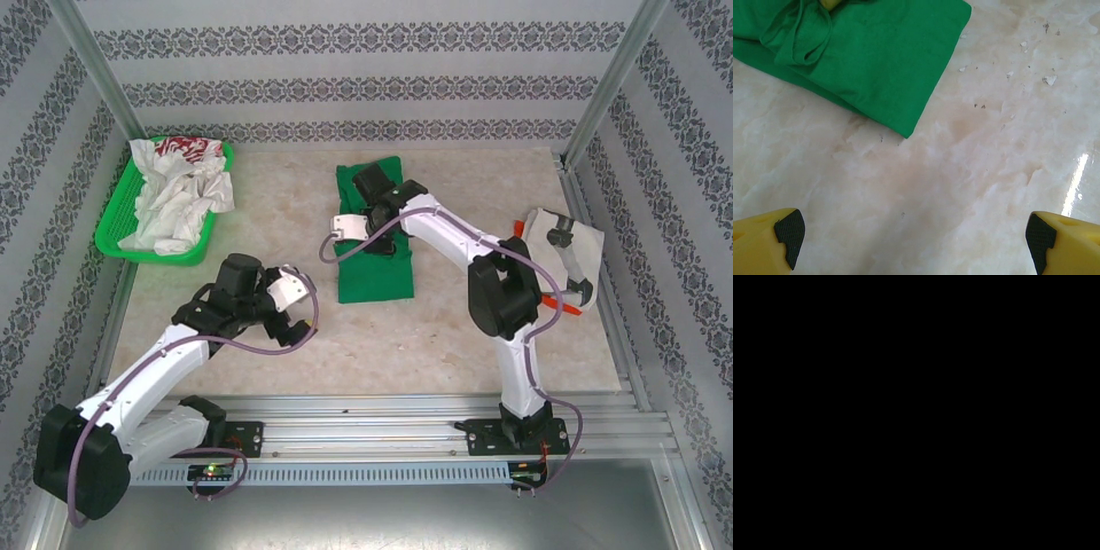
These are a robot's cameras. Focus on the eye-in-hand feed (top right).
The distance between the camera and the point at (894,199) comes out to 22.2 cm.
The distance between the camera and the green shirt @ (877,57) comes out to 23.8 cm.
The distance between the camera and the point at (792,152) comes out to 25.5 cm.
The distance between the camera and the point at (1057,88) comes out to 24.4 cm.
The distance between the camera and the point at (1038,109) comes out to 23.8 cm.
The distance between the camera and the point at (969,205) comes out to 21.2 cm.
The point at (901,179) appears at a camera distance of 22.8 cm.
